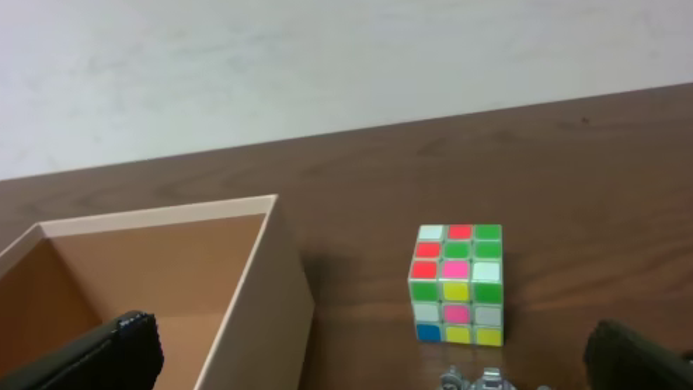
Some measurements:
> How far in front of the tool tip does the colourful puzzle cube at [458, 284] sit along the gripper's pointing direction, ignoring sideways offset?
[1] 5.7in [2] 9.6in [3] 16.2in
1
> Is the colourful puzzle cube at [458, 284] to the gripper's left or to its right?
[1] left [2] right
2
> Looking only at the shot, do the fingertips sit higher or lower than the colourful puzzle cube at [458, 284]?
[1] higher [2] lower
2
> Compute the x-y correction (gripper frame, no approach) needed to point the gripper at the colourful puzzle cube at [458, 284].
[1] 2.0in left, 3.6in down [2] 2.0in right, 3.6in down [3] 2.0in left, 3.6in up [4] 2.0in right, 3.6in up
2
